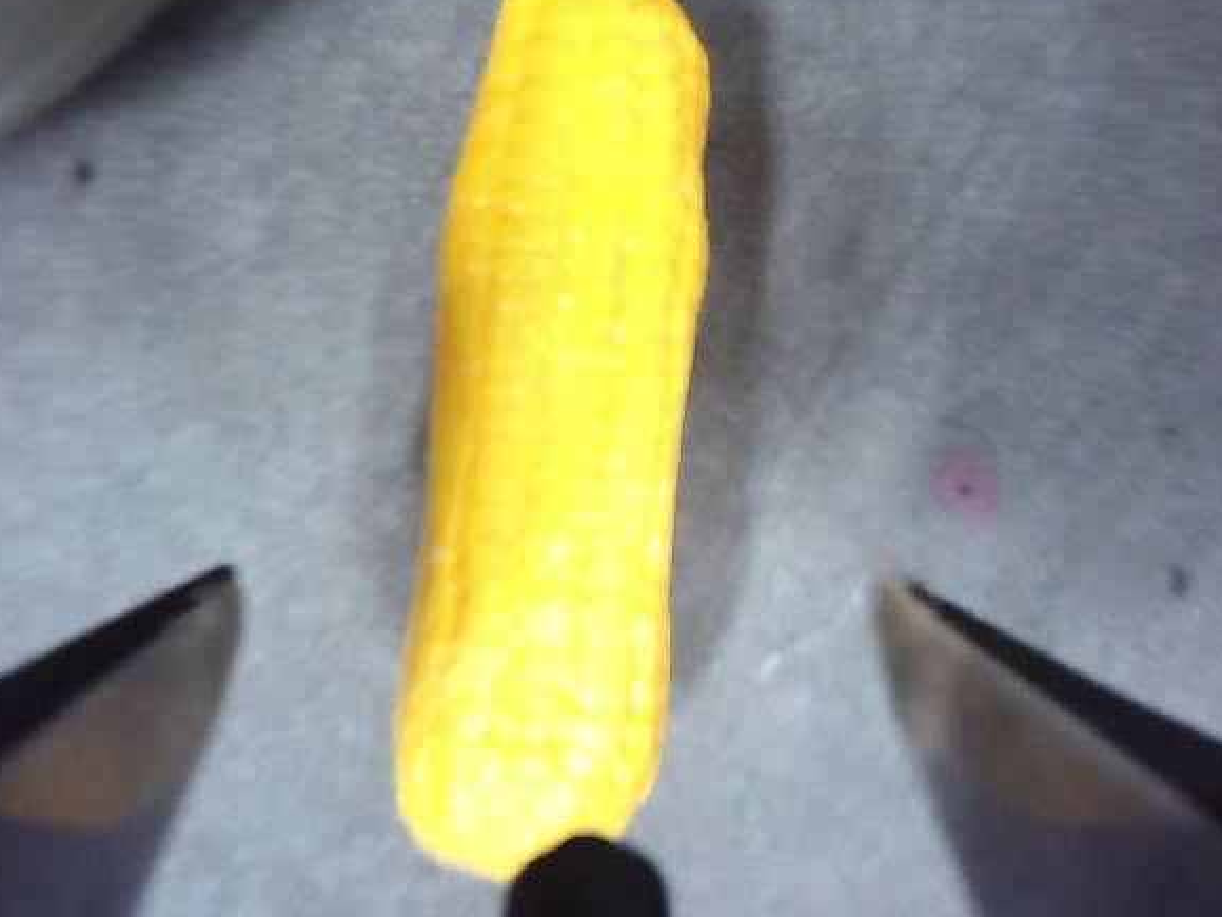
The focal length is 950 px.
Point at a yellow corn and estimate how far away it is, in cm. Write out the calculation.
Location: (574, 251)
Edge pixels: (435, 394), (682, 418)
Apparent size = √((682 − 435)² + (418 − 394)²) = 248 px
True size ≈ 3.7 cm
Distance = focal length × true size ÷ apparent size = 950 × 3.7 ÷ 248 = 14.2 cm
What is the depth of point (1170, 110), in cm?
14.8
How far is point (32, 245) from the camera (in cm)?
16.8
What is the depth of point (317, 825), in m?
0.178
